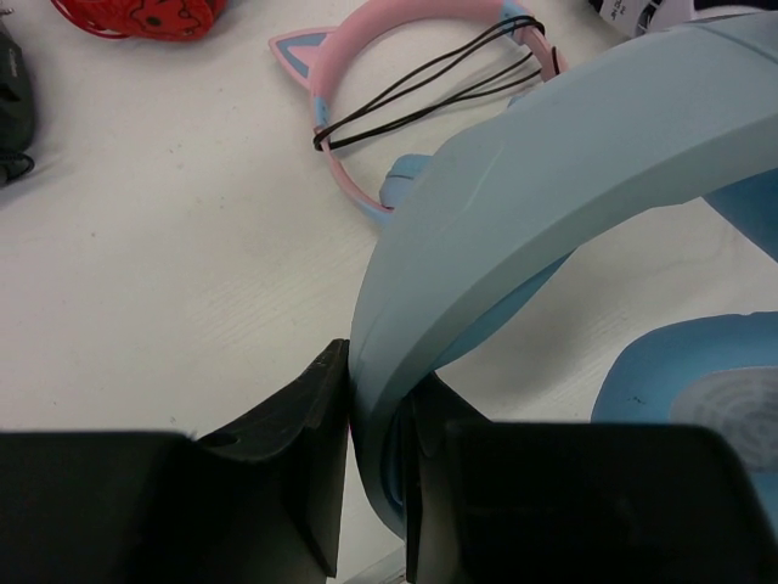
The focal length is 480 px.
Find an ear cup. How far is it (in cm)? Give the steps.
Pixel: (398, 181)
Edge pixels: (383, 205), (416, 155)
Size in pixels = sqrt((416 - 383)^2 + (205 - 155)^2) = 60 px
True size: about 3.7 cm
Distance from the camera = focal length * true size / size in pixels = 480 * 3.7 / 60 = 29.6 cm
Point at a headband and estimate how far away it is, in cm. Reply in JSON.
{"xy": [317, 55], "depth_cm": 33.4}
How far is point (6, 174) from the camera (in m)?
0.34
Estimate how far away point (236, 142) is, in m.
0.36
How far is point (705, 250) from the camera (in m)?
0.35
